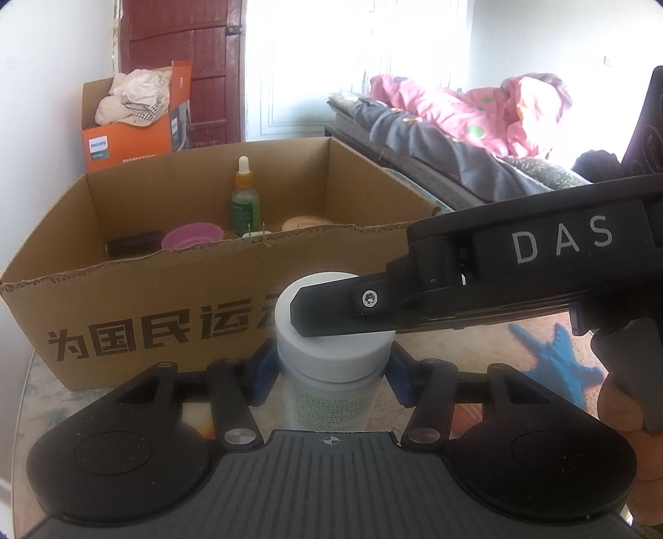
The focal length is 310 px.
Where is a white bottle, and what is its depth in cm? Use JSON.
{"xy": [332, 377], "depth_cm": 10.3}
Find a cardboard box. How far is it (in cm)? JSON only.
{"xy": [100, 321], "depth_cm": 14.7}
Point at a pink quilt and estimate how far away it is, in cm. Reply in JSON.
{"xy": [514, 118], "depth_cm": 64.7}
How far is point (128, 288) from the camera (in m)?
0.14
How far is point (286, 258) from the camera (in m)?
0.17
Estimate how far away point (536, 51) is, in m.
1.47
